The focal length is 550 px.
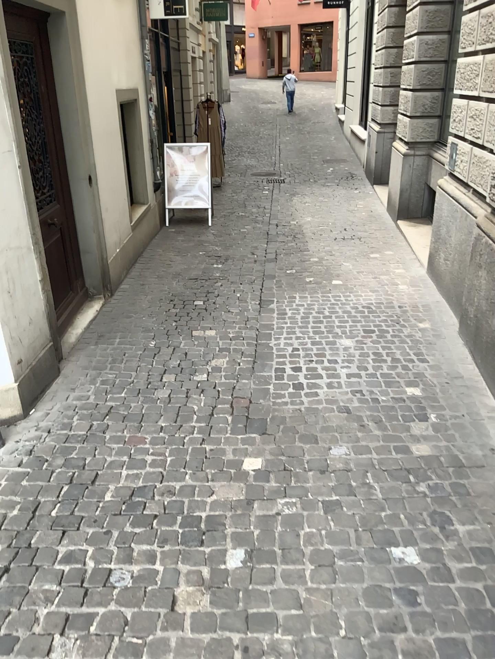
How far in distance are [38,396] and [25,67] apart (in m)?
2.10

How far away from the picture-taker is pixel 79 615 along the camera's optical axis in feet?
6.20

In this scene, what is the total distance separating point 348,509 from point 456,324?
2.46m

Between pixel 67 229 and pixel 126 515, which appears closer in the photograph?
pixel 126 515

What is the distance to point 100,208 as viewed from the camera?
474 cm

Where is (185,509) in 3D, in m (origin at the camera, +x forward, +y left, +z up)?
(2.41, 0.27, -0.82)

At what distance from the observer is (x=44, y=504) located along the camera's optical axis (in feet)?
8.00

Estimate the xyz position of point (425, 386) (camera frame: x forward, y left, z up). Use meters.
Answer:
(3.45, -1.12, -0.40)

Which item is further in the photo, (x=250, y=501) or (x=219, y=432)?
(x=219, y=432)

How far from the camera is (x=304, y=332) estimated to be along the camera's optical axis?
4277 millimetres

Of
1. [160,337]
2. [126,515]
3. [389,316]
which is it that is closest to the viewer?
[126,515]

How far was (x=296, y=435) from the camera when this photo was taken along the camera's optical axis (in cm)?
298

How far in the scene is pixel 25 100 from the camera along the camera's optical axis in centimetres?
362

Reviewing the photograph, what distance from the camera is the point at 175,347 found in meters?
4.04

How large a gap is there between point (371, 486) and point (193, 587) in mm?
961

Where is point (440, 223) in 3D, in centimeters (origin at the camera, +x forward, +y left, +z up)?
(478, -169, 86)

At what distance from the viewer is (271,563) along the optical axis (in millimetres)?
2104

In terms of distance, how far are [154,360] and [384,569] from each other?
2.22 m

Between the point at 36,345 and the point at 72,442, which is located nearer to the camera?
the point at 72,442

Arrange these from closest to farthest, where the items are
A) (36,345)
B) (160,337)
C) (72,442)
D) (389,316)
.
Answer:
(72,442), (36,345), (160,337), (389,316)

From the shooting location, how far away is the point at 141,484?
2.58 meters

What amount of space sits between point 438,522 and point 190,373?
6.15 ft

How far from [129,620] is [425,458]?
1.59 meters
